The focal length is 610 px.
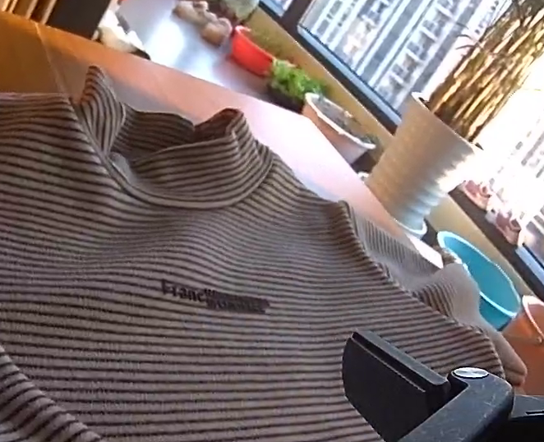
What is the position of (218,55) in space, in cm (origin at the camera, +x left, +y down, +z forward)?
(23.0, -75.2, 273.0)

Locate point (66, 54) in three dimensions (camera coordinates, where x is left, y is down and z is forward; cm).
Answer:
(12.9, -10.7, 36.7)

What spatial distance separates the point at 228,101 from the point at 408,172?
1573 millimetres

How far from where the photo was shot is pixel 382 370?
0.416 ft

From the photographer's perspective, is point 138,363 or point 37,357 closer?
point 37,357

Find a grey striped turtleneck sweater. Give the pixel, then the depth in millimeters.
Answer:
[138,269], 216 millimeters

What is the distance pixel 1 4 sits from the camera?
31.57 inches

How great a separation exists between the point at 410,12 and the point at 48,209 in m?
2.730

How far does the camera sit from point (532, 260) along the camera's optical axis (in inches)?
80.41

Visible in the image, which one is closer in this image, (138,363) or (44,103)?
(138,363)

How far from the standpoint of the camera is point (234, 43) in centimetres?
278.7

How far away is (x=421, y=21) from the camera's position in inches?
103.39

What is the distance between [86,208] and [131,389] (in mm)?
79

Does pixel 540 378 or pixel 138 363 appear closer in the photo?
pixel 138 363

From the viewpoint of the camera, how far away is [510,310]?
175.1 cm

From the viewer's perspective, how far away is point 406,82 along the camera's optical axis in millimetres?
2678

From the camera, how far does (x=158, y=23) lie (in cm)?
263.7

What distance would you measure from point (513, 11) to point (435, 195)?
66.6 cm
